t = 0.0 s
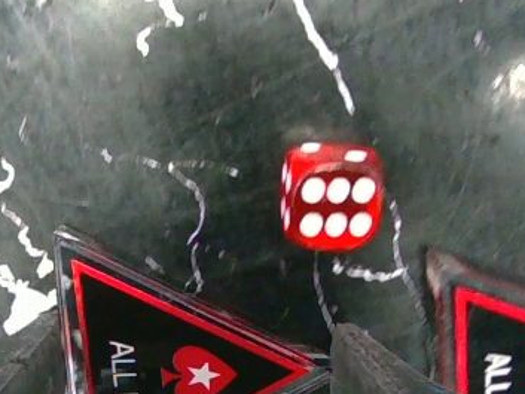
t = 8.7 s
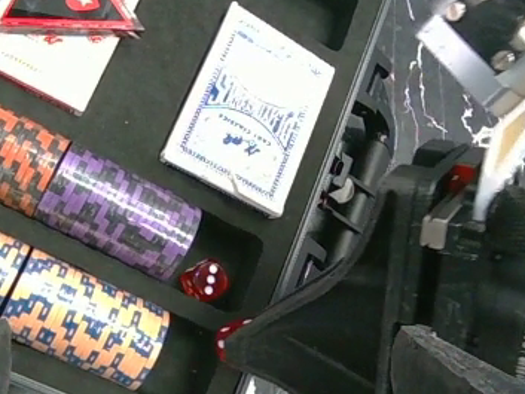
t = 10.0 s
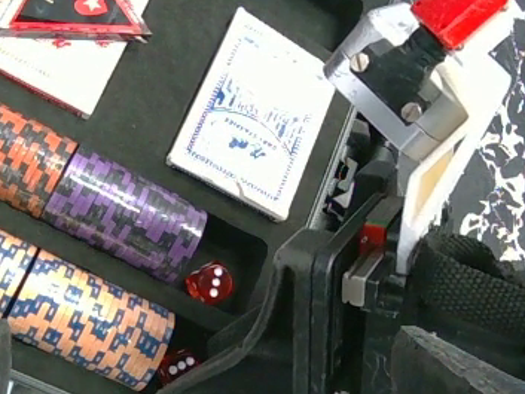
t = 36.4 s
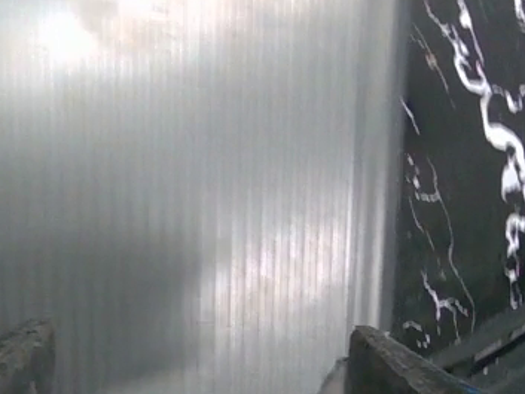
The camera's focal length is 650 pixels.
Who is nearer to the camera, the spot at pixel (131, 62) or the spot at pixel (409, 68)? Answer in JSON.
{"answer": "spot at pixel (131, 62)"}
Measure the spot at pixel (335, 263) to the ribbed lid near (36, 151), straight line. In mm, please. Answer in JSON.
{"answer_mm": 101}
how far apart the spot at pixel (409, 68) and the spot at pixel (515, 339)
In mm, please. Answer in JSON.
{"answer_mm": 187}
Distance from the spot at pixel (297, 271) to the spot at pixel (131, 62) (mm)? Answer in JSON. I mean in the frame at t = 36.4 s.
{"answer_mm": 83}
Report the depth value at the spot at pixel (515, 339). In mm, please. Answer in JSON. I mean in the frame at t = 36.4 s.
{"answer_mm": 416}
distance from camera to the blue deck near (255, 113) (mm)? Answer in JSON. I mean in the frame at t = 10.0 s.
{"answer_mm": 329}
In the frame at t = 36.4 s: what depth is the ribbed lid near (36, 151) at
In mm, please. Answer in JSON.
{"answer_mm": 184}
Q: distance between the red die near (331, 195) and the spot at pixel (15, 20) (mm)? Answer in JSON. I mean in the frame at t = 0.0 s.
{"answer_mm": 70}
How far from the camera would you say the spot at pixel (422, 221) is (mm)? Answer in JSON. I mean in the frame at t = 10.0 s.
{"answer_mm": 192}
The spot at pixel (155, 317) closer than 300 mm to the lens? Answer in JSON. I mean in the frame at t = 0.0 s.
{"answer": true}
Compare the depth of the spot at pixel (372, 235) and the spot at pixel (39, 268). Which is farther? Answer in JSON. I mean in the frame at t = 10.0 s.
{"answer": "spot at pixel (39, 268)"}
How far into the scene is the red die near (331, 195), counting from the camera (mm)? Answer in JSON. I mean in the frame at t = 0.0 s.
{"answer_mm": 123}
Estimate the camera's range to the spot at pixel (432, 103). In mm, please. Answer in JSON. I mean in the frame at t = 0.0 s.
{"answer_mm": 137}
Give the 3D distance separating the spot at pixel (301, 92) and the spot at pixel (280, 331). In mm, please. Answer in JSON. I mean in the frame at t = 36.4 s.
{"answer_mm": 77}
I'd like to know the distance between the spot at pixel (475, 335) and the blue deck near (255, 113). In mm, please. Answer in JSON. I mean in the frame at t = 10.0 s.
{"answer_mm": 175}
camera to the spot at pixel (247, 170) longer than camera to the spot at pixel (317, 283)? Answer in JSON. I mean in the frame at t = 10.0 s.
{"answer": true}
